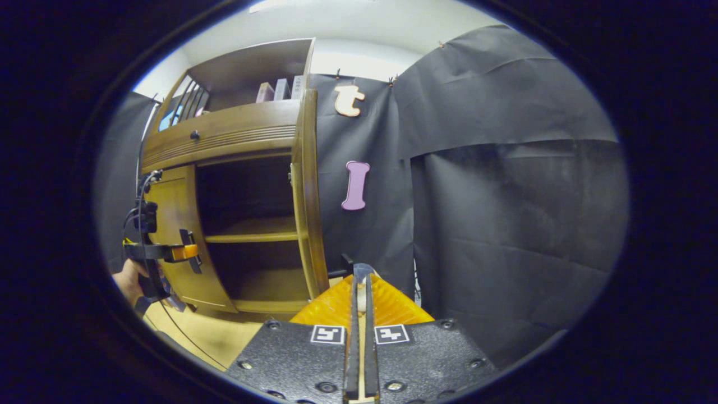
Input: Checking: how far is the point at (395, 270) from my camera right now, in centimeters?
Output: 107.4 cm.
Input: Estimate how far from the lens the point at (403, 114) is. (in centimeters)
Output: 97.2 cm.
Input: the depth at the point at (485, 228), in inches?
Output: 20.7 in.
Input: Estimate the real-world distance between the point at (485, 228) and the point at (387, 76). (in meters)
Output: 1.417 m.
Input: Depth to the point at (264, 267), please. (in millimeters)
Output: 721 mm.
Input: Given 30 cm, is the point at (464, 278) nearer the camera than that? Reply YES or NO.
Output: NO.
